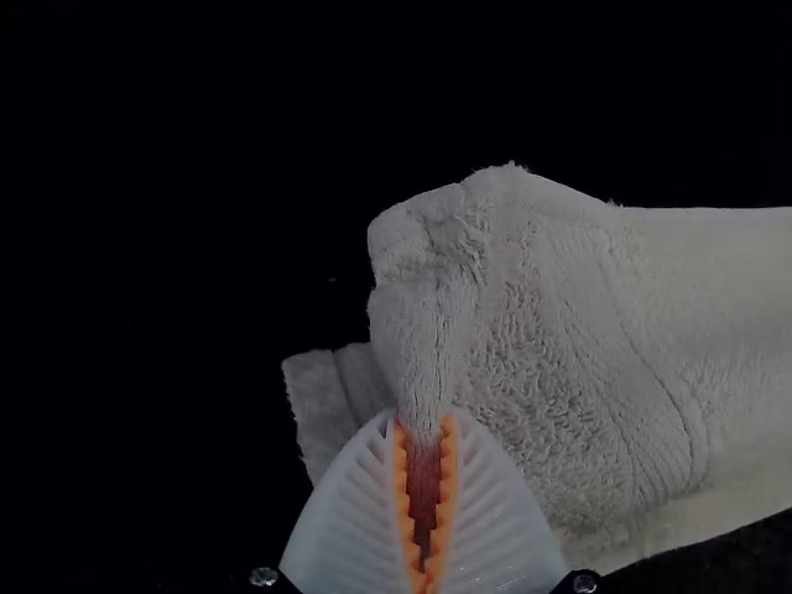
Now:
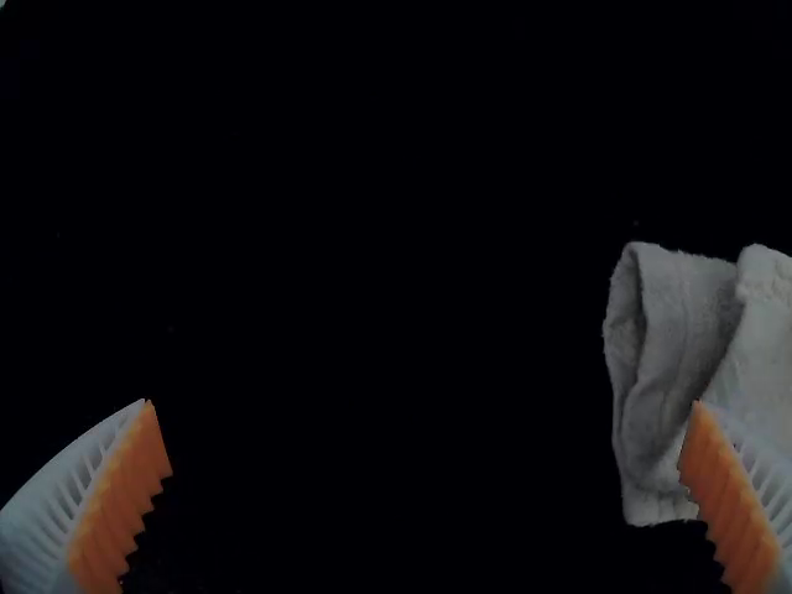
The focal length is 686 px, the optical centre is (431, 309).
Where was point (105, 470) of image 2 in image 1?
on the gripper
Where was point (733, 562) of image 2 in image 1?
on the gripper
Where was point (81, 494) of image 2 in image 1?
on the gripper
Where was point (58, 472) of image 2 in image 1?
on the gripper
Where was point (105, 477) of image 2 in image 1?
on the gripper
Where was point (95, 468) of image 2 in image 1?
on the gripper
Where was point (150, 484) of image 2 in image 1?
on the gripper
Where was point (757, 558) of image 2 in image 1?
on the gripper
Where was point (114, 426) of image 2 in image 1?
on the gripper
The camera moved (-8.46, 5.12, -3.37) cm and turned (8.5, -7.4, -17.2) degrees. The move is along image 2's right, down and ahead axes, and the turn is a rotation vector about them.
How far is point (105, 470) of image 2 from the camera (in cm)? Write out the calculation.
Match in image 1: it moves with the camera, so can't triangulate
Estimated depth ≈ 9.8 cm
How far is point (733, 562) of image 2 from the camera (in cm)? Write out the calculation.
Match in image 1: it moves with the camera, so can't triangulate
Estimated depth ≈ 9.7 cm
